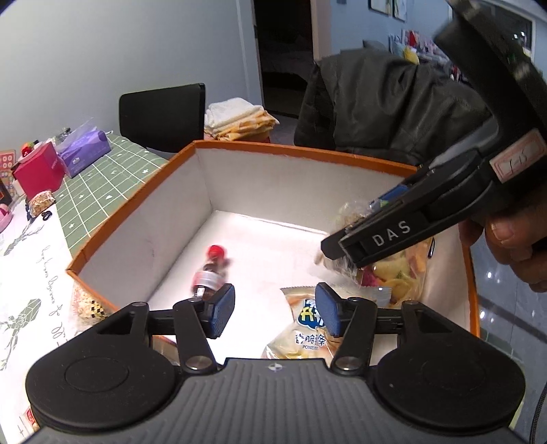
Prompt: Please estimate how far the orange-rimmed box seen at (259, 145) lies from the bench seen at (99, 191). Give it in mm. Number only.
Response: 419

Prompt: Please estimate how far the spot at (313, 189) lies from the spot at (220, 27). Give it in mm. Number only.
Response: 1194

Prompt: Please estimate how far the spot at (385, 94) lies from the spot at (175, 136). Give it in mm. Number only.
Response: 545

